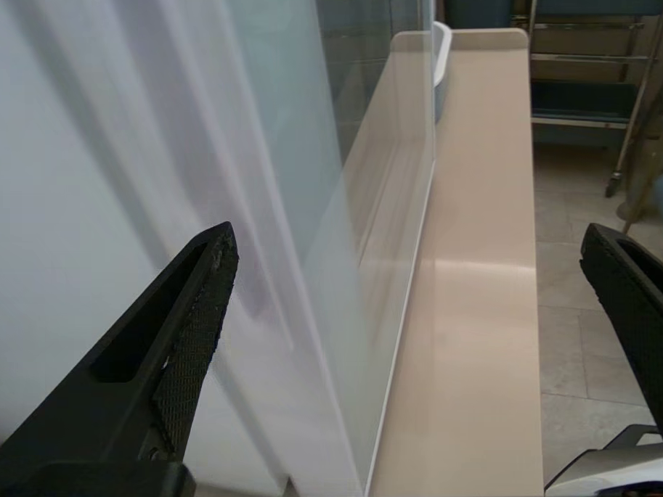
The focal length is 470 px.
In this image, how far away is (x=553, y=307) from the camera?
1596 millimetres

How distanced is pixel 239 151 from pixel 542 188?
225.6 centimetres

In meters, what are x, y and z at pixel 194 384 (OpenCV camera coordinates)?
(-0.027, 0.027, 0.096)

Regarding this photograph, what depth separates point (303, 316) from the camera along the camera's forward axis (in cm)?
15.4

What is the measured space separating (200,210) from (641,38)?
264.4cm

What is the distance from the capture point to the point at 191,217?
13.7cm

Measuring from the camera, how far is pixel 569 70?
7.828 ft

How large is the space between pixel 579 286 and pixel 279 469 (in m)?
1.69

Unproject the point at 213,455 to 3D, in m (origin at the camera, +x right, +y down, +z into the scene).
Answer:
(-0.062, 0.110, 0.253)

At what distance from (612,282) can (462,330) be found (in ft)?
0.92

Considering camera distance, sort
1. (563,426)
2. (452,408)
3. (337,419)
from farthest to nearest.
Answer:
(563,426) → (452,408) → (337,419)

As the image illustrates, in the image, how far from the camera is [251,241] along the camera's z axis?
0.448 feet

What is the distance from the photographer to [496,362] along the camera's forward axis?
34.8 cm

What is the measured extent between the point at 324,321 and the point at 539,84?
8.882 feet

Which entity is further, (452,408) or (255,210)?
(452,408)

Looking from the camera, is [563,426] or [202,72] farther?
[563,426]

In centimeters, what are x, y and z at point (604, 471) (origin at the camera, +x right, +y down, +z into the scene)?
(57.8, 47.3, 93.8)

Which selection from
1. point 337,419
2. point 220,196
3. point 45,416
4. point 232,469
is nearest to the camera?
point 45,416

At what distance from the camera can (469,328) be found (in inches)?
14.80

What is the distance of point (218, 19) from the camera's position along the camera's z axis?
0.10m

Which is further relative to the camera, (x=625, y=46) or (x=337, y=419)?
(x=625, y=46)

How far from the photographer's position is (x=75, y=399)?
0.07 meters
